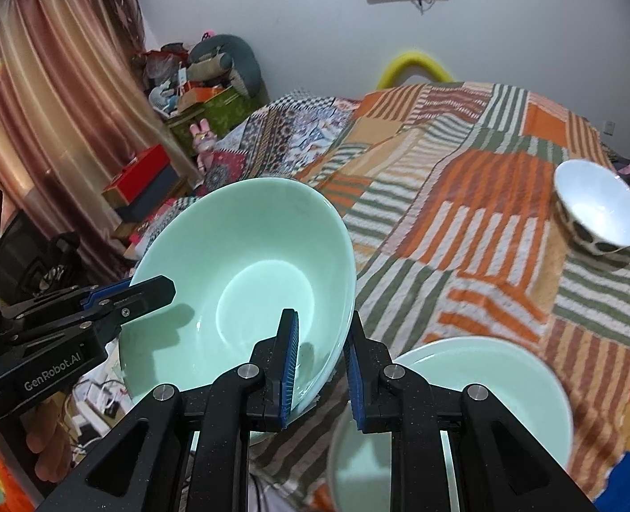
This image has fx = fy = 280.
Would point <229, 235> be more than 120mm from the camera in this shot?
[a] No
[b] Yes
b
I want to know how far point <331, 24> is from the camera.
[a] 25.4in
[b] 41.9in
b
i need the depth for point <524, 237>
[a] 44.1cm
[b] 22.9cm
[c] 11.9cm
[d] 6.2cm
b
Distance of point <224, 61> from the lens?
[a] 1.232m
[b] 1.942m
a
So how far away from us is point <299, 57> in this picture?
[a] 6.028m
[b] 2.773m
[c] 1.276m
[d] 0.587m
c
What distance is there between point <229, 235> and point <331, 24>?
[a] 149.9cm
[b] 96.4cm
a
